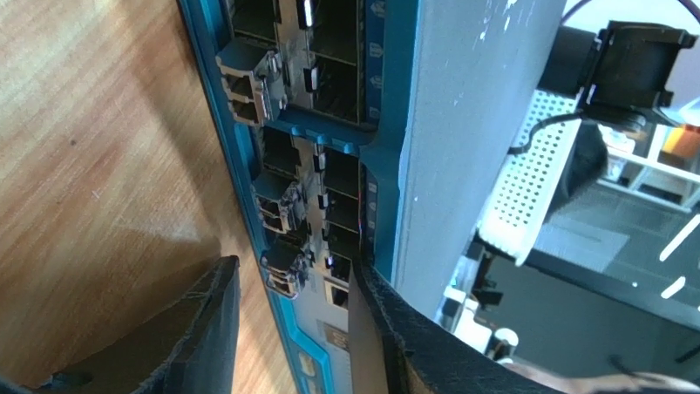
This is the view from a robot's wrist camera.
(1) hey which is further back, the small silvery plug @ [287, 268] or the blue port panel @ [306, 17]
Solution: The small silvery plug.
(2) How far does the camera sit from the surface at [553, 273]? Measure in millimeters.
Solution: Approx. 3921 millimeters.
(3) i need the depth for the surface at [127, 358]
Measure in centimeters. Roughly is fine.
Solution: Approx. 8 centimeters.
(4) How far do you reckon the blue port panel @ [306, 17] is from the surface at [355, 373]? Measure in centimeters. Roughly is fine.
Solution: Approx. 8 centimeters.
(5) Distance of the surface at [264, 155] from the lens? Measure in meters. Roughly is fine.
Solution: Approx. 0.13 meters.
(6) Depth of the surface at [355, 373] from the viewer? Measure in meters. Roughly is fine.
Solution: Approx. 0.14 meters.
